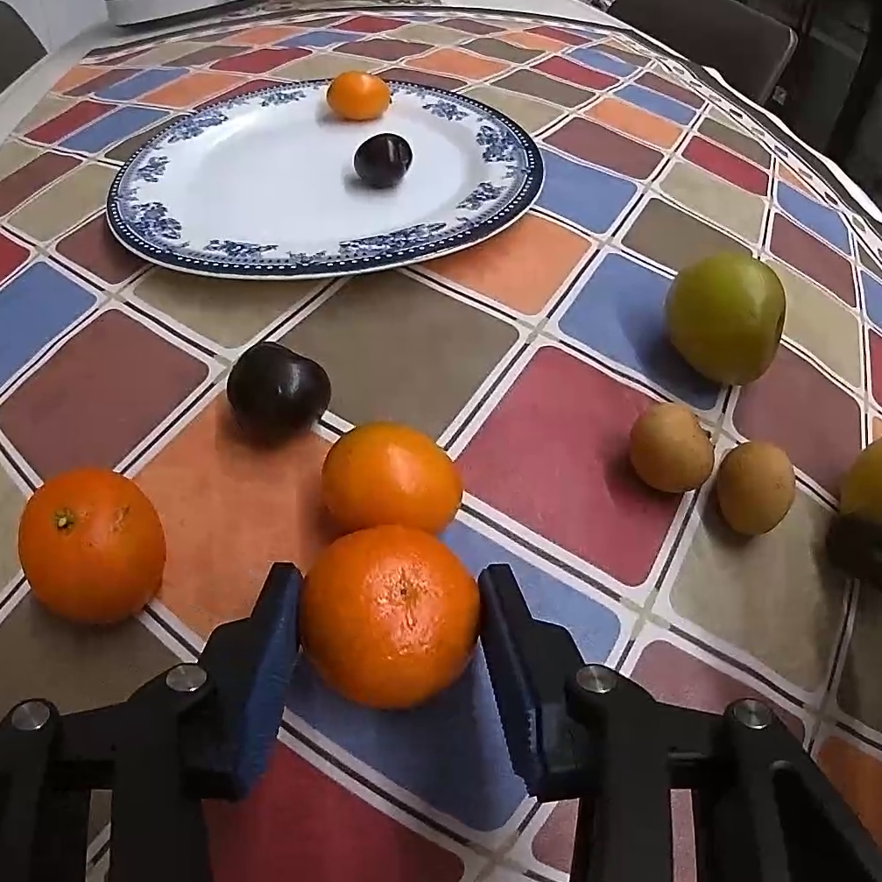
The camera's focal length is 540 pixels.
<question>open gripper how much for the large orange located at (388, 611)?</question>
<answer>approx. 3.6 cm</answer>
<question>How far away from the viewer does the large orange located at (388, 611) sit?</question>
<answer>approx. 9.9 cm</answer>
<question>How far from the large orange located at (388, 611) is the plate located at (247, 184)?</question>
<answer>approx. 22.2 cm</answer>
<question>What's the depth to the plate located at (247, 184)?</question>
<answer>approx. 23.7 cm</answer>
